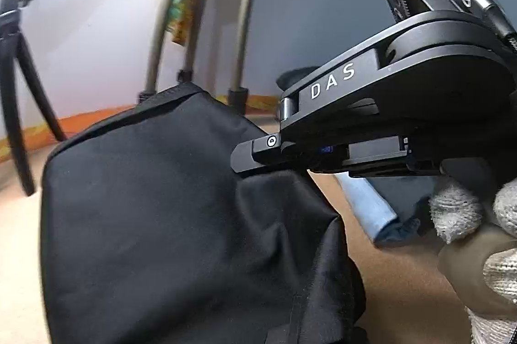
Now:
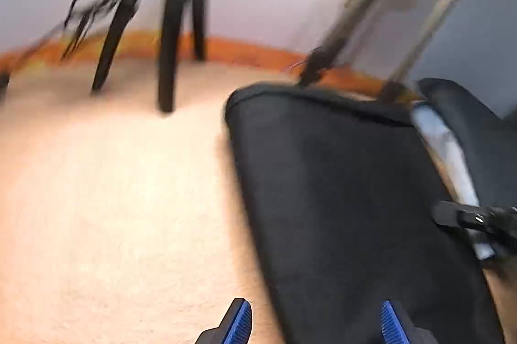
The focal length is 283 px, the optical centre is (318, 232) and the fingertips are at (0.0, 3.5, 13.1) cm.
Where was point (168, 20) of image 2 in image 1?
[9, 116]
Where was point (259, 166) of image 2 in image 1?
[61, 209]
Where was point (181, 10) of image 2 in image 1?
[16, 104]
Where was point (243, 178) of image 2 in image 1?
[45, 228]
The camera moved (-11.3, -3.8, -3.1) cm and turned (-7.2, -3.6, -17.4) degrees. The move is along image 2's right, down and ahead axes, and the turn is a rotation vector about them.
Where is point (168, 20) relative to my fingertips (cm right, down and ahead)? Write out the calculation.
Same point in image 1: (9, 116)
Lens distortion: too large to triangulate
Depth by eye ≈ 14.2 cm
Right of the camera ≈ -11.1 cm
Down from the camera ≈ -15.7 cm
From the fingertips = (right, down, depth) - fingertips = (-11.1, -15.7, 14.2) - (0.0, 3.5, 13.1) = (-11.1, -19.2, 1.1) cm
Between the fingers? no
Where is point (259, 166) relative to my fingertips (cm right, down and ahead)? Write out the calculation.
Same point in image 1: (61, 209)
Lens distortion: too large to triangulate
Depth by eye ≈ 16.1 cm
Right of the camera ≈ -3.5 cm
Down from the camera ≈ -3.9 cm
From the fingertips = (right, down, depth) - fingertips = (-3.5, -3.9, 16.1) - (0.0, 3.5, 13.1) = (-3.5, -7.4, 3.0) cm
Between the fingers? no
